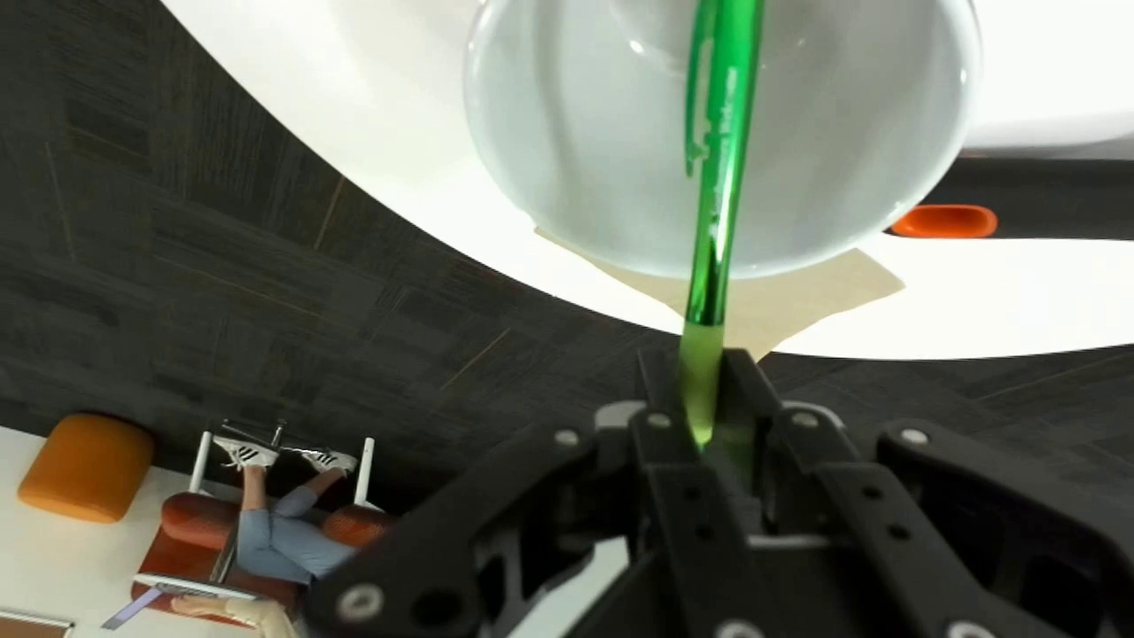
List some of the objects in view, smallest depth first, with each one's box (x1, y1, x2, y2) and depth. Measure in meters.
white bowl: [465, 0, 980, 277]; 0.200 m
brown paper napkin: [584, 250, 904, 360]; 0.376 m
red chair: [131, 432, 395, 613]; 3.447 m
white striped sneaker: [213, 437, 278, 470]; 3.484 m
orange stool: [18, 414, 153, 523]; 3.509 m
white striped sneaker: [301, 451, 358, 473]; 3.663 m

